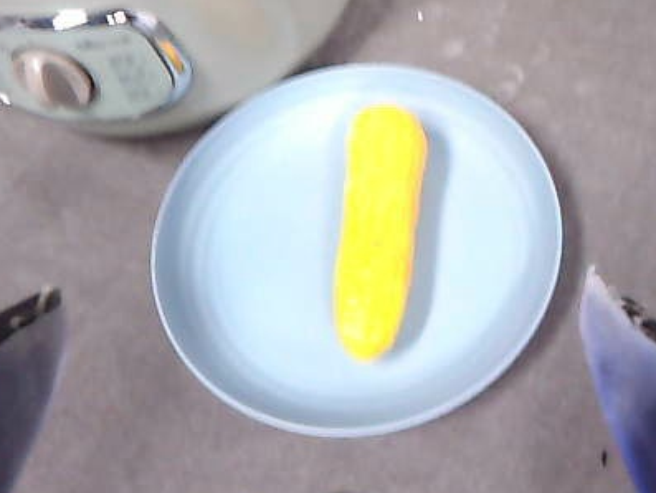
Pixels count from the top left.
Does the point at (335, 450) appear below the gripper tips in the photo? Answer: Yes.
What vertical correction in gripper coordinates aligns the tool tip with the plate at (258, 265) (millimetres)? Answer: The up/down offset of the plate at (258, 265) from the tool axis, in the gripper's frame, is 113 mm down.
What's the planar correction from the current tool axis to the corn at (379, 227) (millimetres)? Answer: The sideways and vertical offset from the gripper's axis to the corn at (379, 227) is 23 mm right and 80 mm down.
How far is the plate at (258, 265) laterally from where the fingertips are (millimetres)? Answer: Close to 36 mm left.
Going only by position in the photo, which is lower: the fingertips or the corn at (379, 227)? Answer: The fingertips are lower in the photo.
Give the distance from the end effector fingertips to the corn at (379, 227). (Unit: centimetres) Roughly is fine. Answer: The fingertips are 21 cm from the corn at (379, 227).
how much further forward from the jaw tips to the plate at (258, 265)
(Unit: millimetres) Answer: Roughly 220 mm ahead of the tips.
